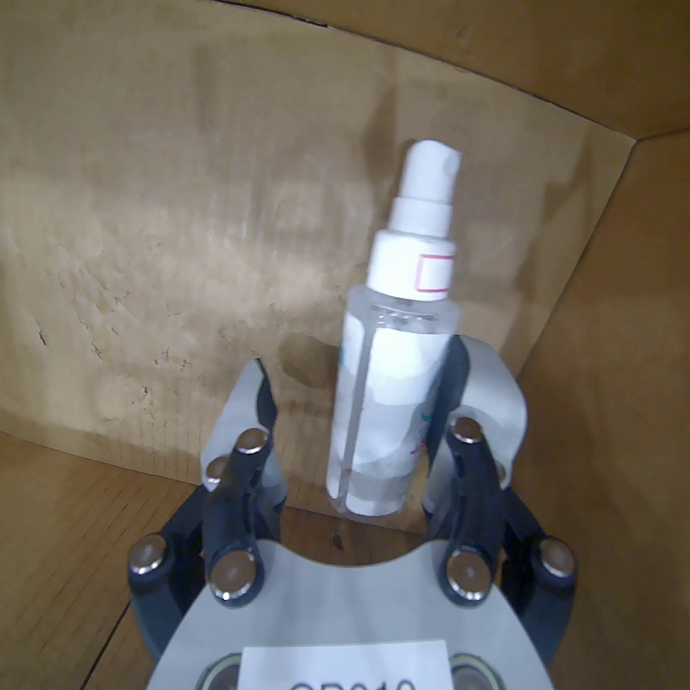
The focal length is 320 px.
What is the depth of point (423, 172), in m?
0.088
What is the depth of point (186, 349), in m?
0.143
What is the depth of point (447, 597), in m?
0.053
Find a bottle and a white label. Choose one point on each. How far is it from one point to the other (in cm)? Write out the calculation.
Bottle: pixel (400, 322), depth ≈ 9.1 cm
White label: pixel (397, 664), depth ≈ 4.6 cm
Gap in the image plane ≈ 5.4 cm
Depth gap = 9.1 − 4.6 = 4.5 cm
Distance = √(gap in the image plane² + depth gap²) = √(5.4² + 4.5²) = 7.0 cm
